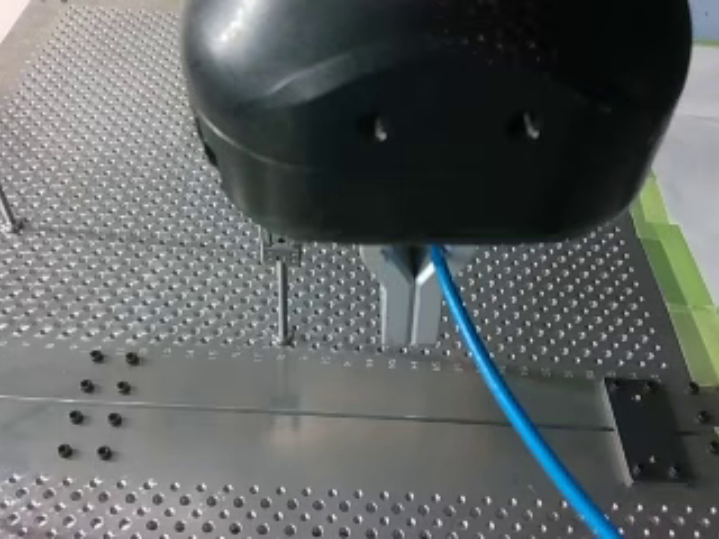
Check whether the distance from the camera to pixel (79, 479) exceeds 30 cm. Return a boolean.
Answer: true
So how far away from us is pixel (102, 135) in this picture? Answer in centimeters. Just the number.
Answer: 80.4
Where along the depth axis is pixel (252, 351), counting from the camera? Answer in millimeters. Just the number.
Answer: 608
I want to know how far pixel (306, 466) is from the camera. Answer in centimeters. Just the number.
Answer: 53.7
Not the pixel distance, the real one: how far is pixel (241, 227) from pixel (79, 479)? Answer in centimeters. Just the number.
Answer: 29.9
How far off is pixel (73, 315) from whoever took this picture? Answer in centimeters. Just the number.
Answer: 62.1
